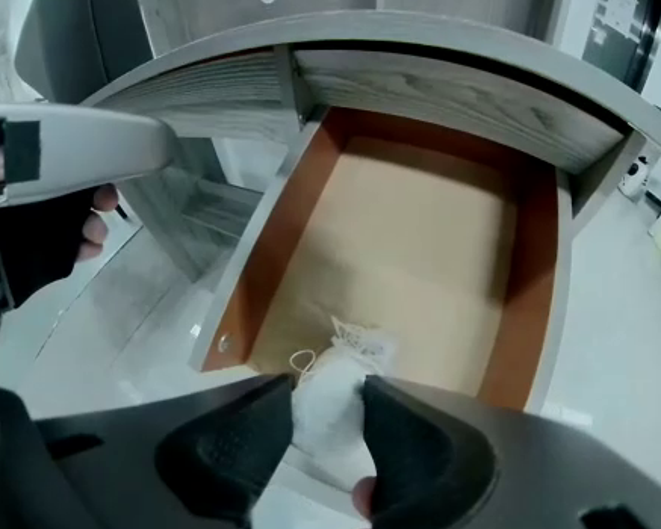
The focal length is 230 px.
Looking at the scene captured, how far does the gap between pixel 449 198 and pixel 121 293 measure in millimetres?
981

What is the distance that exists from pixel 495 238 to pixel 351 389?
0.533 ft

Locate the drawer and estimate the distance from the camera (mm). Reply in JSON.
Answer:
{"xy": [536, 295], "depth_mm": 112}

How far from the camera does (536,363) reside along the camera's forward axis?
0.090 meters

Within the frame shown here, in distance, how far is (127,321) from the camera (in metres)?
0.694

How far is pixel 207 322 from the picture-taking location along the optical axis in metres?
0.130

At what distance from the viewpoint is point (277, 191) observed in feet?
0.482

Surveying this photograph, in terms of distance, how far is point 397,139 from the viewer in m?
0.204

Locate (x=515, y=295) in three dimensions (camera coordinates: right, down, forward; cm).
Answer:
(13.3, 2.2, 13.7)

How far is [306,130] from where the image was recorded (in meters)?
0.158

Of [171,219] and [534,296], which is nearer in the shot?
[534,296]

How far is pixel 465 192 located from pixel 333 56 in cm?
14.9

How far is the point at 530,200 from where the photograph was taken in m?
0.148

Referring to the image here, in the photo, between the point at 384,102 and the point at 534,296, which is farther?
the point at 384,102

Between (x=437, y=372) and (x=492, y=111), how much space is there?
17.6cm

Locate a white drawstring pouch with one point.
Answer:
(339,368)

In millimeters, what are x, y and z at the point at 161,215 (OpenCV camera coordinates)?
(-544, -159, 629)

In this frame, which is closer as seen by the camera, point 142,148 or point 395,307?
point 142,148

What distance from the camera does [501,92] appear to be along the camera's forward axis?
8.9cm
